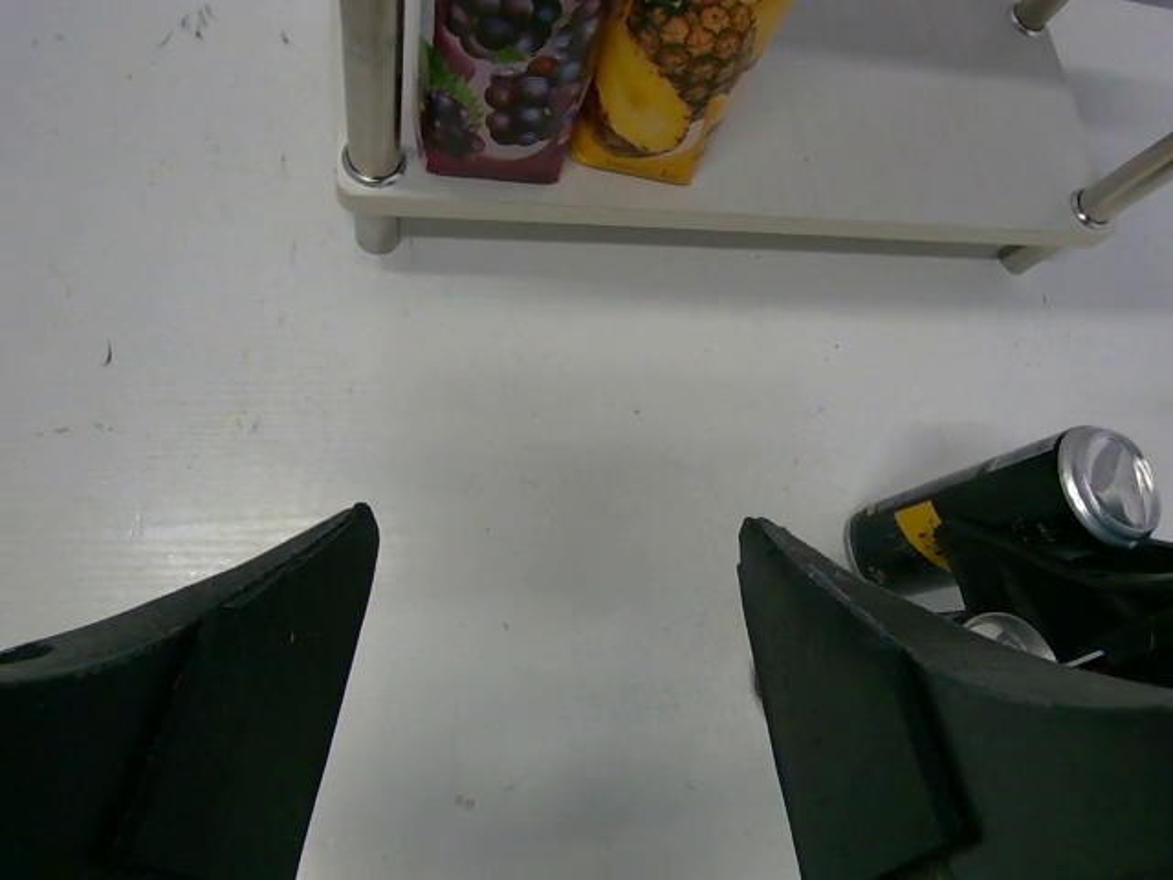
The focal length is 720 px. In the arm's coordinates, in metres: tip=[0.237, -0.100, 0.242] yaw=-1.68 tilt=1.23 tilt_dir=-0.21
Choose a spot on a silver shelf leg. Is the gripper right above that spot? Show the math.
Silver shelf leg: at (376, 44)
Going straight down, the gripper lands at: (447, 622)
Error right in the image ≈ -0.057 m
Error up in the image ≈ 0.203 m
Image right, in the arm's axes = (cos(yaw), sin(yaw)) = (cos(-1.68), sin(-1.68)) = (-0.109, -0.994)
Image up, in the arm's axes = (-sin(yaw), cos(yaw)) = (0.994, -0.109)
Move = error right × image right + error up × image up = -0.057 × (-0.109, -0.994) + 0.203 × (0.994, -0.109) = (0.208, 0.035) m
New position = tip + move = (0.237, -0.100) + (0.208, 0.035) = (0.445, -0.065) m
Distance to move = √(0.208² + 0.035²) = 0.211 m
Lined up (within 0.02 m)? 0.211 ≥ 0.02, so no
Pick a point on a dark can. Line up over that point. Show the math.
Dark can: at (1073, 494)
Going straight down, the gripper lands at: (447, 622)
Error right in the image ≈ 0.241 m
Error up in the image ≈ 0.049 m
Image right, in the arm's axes = (cos(yaw), sin(yaw)) = (cos(-1.68), sin(-1.68)) = (-0.109, -0.994)
Image up, in the arm's axes = (-sin(yaw), cos(yaw)) = (0.994, -0.109)
Move = error right × image right + error up × image up = 0.241 × (-0.109, -0.994) + 0.049 × (0.994, -0.109) = (0.022, -0.245) m
New position = tip + move = (0.237, -0.100) + (0.022, -0.245) = (0.259, -0.345) m
Distance to move = √(0.022² + (-0.245)²) = 0.246 m
Lined up before the move (within 0.02 m)? 0.246 ≥ 0.02, so no
